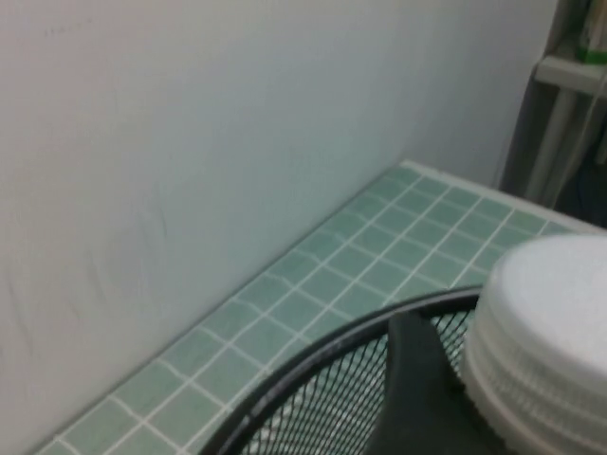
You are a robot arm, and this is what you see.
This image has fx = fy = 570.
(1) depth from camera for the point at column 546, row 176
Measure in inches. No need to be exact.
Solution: 48 inches.
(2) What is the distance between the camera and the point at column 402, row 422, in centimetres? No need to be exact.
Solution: 7 centimetres.
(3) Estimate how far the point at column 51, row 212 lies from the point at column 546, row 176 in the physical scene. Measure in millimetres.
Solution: 1086 millimetres.
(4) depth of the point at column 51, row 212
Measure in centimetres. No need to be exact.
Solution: 36 centimetres.
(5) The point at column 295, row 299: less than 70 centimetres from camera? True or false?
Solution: True.
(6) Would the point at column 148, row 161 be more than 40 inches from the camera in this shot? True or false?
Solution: False.
